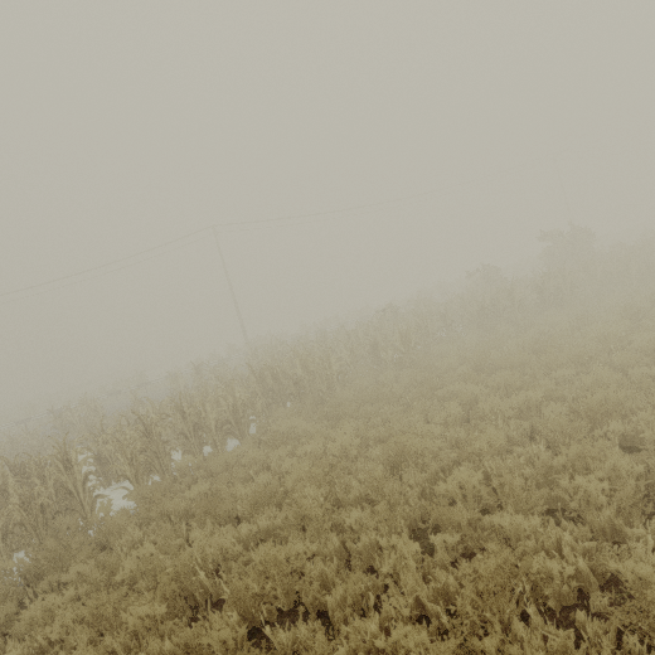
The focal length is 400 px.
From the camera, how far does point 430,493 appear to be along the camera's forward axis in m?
5.72

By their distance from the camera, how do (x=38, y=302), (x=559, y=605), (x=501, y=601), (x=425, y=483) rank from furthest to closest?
(x=38, y=302), (x=425, y=483), (x=559, y=605), (x=501, y=601)

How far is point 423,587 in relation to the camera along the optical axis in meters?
3.89

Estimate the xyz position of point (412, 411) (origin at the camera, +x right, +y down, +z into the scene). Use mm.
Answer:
(1798, 1844, 8710)

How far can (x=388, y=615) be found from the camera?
11.9ft

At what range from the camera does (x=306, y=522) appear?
5.33 meters

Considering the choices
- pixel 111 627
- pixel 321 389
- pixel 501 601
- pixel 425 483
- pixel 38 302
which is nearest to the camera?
pixel 501 601

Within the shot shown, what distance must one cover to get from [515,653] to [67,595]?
514 centimetres

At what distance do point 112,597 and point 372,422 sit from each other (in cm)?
573

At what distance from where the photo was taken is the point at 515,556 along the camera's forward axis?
4.04 meters

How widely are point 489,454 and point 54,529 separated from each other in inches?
316

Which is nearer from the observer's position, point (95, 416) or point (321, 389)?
point (321, 389)

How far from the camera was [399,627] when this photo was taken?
348 cm

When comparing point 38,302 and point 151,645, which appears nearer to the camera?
point 151,645

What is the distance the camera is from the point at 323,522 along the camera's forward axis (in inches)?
202

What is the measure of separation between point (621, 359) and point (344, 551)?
22.1 feet

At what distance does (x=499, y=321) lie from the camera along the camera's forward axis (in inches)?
667

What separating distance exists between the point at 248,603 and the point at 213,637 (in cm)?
58

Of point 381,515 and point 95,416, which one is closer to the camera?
point 381,515

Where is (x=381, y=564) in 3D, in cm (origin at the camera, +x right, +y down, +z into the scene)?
(60, 275, 455)

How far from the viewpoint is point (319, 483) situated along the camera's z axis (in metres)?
6.21

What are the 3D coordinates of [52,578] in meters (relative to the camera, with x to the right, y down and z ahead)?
(-4.16, 3.81, 5.65)
